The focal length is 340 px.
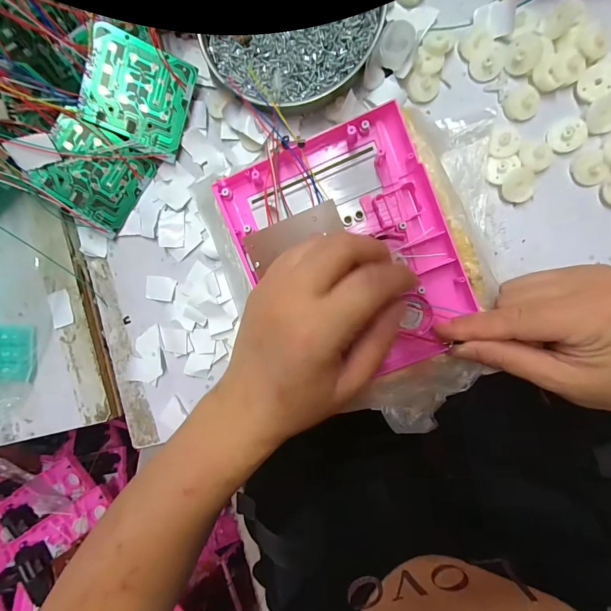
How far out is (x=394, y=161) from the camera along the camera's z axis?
0.753 feet

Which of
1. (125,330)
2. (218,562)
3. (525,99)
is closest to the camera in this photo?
(525,99)

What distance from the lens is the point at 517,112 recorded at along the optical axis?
251mm

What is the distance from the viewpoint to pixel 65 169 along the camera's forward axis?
26.4cm

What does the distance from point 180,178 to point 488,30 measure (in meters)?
0.255

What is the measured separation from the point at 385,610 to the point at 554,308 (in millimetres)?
177

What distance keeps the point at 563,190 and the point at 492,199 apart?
0.163ft

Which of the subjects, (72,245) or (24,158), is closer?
(24,158)

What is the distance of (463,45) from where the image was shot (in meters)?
0.253

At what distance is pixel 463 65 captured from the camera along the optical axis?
0.257 metres

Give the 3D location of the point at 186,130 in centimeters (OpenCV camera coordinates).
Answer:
(-9.7, -14.2, 27.8)

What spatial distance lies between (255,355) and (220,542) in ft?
2.067

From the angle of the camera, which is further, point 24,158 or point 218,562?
point 218,562

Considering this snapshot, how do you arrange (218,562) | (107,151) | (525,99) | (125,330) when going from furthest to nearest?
(218,562)
(125,330)
(107,151)
(525,99)

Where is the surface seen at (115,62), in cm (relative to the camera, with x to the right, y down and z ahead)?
(-14.1, -18.0, 25.2)

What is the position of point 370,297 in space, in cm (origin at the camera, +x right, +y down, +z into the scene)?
(3.1, -0.4, 16.5)

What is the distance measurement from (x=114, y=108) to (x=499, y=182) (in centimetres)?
29.4

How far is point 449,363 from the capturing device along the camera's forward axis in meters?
0.235

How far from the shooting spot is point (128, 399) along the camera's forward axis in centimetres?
29.8

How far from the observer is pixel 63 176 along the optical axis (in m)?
0.266

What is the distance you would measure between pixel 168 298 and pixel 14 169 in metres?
0.144

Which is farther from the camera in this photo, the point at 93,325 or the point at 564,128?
the point at 93,325

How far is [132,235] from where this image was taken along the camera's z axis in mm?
292
